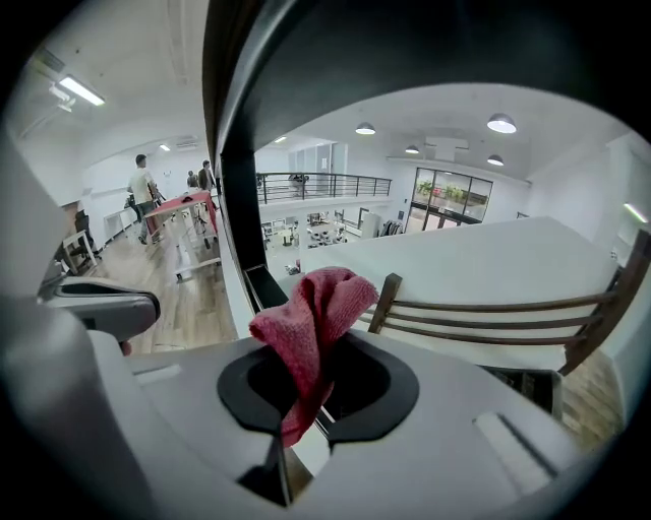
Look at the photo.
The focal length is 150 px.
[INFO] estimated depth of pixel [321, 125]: 12 feet.
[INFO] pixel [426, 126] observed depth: 11 feet.
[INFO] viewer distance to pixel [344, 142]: 15 feet.
